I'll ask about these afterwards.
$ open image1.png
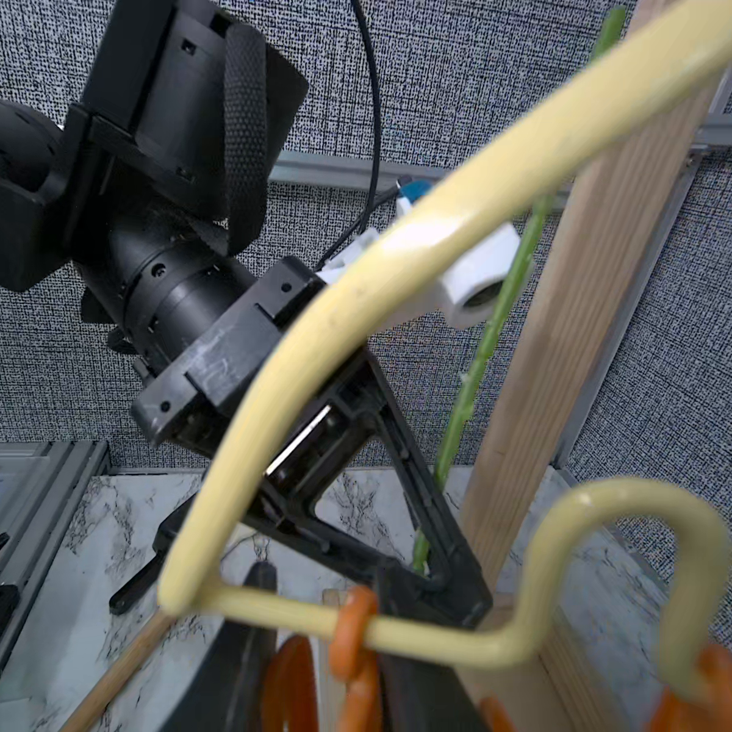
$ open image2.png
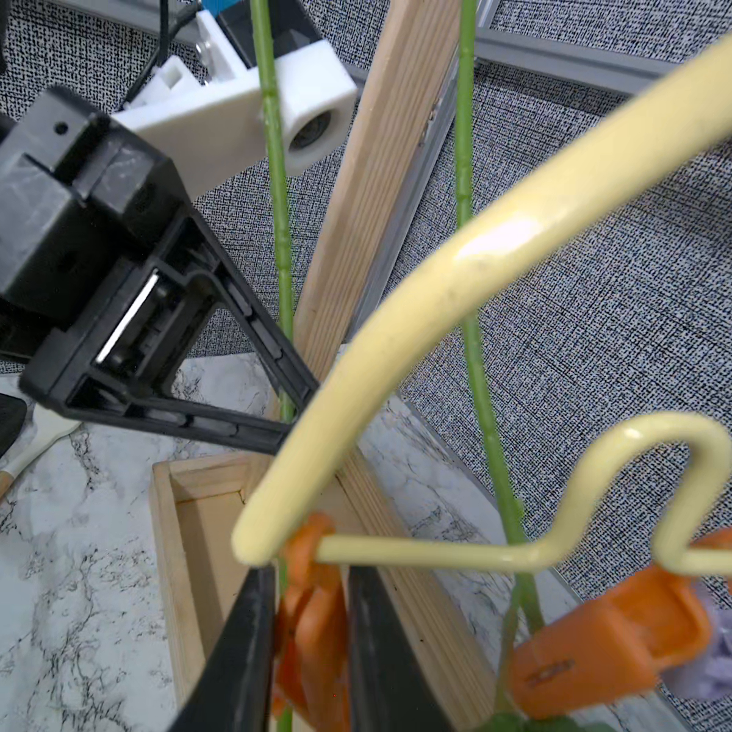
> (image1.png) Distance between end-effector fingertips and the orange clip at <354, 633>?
3 cm
